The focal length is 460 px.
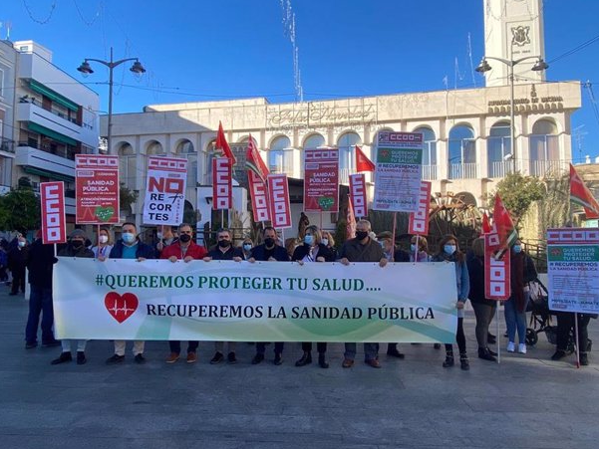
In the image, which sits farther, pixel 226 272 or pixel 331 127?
pixel 331 127

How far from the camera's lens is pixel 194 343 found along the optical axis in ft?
22.6

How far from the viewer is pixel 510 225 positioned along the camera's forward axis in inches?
271

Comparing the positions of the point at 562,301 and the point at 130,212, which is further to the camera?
the point at 130,212

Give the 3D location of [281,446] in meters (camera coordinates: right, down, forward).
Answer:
(-0.16, 1.94, 4.04)

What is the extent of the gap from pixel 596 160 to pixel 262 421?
77.6m

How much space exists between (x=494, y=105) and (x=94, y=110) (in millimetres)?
40876

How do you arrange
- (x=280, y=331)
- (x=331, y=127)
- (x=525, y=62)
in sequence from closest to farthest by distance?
(x=280, y=331), (x=331, y=127), (x=525, y=62)

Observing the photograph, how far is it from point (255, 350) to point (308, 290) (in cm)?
162

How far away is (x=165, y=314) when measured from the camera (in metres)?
6.67

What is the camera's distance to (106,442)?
410 cm

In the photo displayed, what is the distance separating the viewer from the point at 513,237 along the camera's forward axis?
6918 mm

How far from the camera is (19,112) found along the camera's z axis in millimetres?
38319

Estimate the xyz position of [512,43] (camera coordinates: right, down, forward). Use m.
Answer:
(20.26, -17.23, 42.95)

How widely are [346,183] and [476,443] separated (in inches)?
1128

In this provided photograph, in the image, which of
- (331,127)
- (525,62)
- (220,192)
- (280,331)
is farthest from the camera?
(525,62)

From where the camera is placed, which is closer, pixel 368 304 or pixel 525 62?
pixel 368 304

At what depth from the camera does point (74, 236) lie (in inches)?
285

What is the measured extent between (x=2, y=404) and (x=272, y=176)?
6.35 metres

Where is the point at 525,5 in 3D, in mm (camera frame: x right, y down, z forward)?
(21796, -21129, 43481)

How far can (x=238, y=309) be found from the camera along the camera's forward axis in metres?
6.66

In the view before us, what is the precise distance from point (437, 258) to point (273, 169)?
28.7 meters

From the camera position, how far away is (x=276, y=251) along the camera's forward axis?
7066mm
